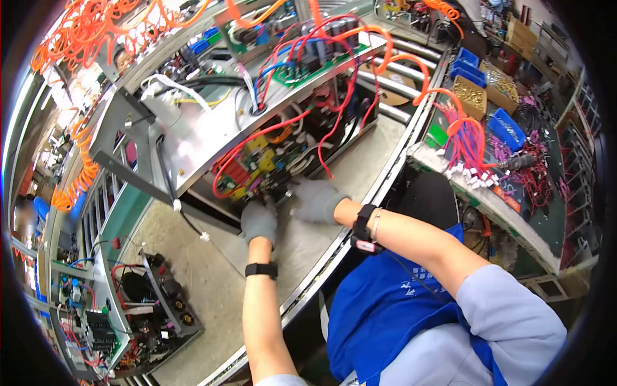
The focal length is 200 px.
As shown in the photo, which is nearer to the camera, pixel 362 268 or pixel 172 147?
pixel 172 147

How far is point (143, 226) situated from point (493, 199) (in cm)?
117.5

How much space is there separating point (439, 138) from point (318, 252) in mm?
445

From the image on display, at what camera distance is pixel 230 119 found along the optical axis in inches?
12.00

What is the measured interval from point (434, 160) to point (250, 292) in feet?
1.695

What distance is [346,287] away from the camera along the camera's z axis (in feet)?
1.508

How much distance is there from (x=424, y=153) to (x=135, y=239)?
3.438ft

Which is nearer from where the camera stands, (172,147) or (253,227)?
(172,147)

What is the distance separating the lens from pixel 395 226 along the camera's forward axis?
28.9 cm

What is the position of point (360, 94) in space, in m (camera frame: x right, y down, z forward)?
(0.157, -0.257, 0.504)

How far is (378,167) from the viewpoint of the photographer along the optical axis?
19.17 inches

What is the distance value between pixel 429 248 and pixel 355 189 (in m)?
0.253

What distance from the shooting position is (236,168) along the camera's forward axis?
324 mm

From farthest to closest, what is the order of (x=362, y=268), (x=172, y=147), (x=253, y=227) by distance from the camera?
1. (x=362, y=268)
2. (x=253, y=227)
3. (x=172, y=147)

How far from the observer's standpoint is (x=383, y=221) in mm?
301

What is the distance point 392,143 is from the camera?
20.06 inches

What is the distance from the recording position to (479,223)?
598mm

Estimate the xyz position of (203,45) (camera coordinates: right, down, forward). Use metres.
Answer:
(-0.817, -1.118, 1.143)

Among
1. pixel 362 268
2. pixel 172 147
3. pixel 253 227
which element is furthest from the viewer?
pixel 362 268

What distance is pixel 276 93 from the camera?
0.932 ft

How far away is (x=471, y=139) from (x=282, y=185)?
561 millimetres

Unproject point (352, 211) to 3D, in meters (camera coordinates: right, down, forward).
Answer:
(0.085, 0.049, 0.350)
